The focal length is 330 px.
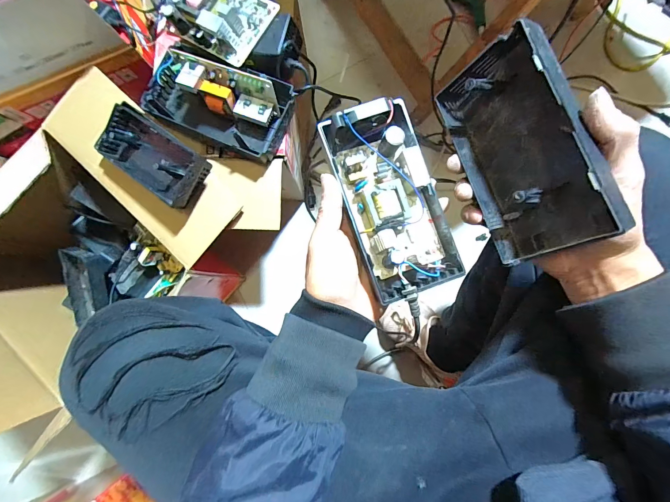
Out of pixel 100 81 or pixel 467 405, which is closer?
pixel 467 405

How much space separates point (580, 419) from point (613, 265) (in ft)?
0.485

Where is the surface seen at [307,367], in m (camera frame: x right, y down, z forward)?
(-0.022, 0.094, 0.264)

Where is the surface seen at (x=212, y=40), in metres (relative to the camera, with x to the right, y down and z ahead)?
(-0.187, -0.322, 0.500)

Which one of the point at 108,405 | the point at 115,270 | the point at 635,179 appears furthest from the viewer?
the point at 115,270

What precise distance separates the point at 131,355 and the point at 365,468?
23.0 centimetres

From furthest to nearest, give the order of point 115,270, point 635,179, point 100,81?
point 115,270 → point 100,81 → point 635,179

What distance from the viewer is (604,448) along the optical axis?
0.282m

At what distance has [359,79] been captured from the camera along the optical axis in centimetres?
85.2

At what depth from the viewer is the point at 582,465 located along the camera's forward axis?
0.271 m

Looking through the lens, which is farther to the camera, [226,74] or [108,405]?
[226,74]

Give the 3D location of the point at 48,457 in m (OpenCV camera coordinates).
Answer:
(-0.705, 0.507, 0.804)

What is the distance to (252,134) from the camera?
536mm

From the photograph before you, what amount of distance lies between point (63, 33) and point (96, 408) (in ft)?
1.924

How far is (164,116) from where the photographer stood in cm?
52.7

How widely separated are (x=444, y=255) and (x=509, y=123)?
4.87 inches

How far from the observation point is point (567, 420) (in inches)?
11.75

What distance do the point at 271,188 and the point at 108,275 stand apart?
1.253 ft

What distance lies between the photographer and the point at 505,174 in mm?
284

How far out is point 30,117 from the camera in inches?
24.54

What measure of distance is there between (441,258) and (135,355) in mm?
277

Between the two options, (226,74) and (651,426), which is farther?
(226,74)

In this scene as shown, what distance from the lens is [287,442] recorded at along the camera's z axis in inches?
9.38
